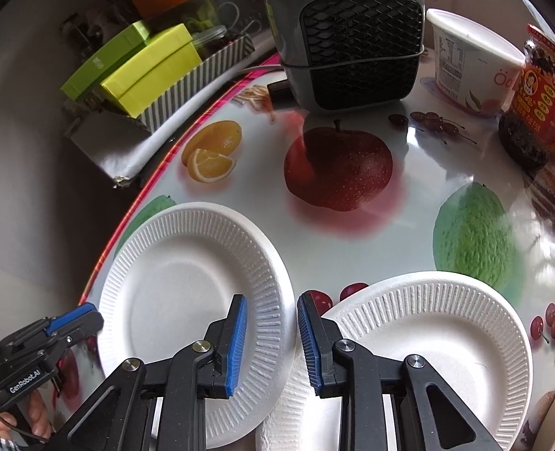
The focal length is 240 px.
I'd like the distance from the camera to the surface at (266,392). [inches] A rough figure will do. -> 4 inches
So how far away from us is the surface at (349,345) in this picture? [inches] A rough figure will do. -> 3 inches
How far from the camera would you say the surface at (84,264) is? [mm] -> 794 millimetres
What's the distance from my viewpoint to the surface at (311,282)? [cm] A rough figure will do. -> 14 centimetres
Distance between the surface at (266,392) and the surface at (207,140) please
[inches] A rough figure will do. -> 9 inches
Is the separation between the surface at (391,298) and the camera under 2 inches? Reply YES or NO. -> NO
